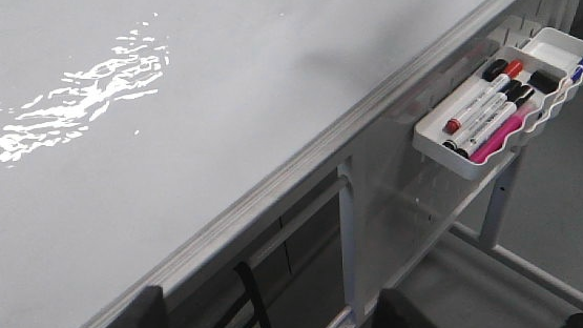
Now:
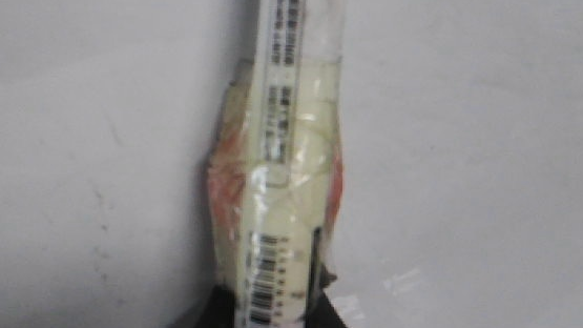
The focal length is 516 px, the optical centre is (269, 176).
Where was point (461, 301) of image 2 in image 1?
[110, 194]
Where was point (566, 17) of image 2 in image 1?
[86, 52]
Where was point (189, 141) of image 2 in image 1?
out of view
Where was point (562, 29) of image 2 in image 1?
[87, 58]
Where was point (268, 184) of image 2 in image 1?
out of view
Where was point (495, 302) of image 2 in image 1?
[133, 191]
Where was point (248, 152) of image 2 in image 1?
out of view
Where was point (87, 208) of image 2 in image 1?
out of view
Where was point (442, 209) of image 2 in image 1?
[69, 151]
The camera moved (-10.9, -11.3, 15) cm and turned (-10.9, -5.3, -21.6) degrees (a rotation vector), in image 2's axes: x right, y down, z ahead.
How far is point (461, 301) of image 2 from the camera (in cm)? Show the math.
Match in image 1: (110, 194)
Lens distortion: small
Corrected for the turn = (110, 194) rotated by (10.9, 5.3, 21.6) degrees = (180, 47)
Disparity in x = 180 - 461 = -281 px
Pixels from centre = 180 - 269 = -89 px
Depth = (focal length * move right - pixels from centre * move ahead) / disparity = (516 * (-10.9) - (-89) * 15) / (-281) = (-5624.4 - (-1335)) / (-281) = -4289.4 / (-281) = 15.3 cm
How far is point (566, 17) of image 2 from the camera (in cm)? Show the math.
Match in image 1: (86, 52)
Lens distortion: small
Corrected for the turn = (86, 52) rotated by (10.9, 5.3, 21.6) degrees = (205, -106)
Disparity in x = 205 - 566 = -361 px
Pixels from centre = 205 - 269 = -64 px
Depth = (focal length * move right - pixels from centre * move ahead) / disparity = (516 * (-10.9) - (-64) * 15) / (-361) = (-5624.4 - (-960)) / (-361) = -4664.4 / (-361) = 12.9 cm
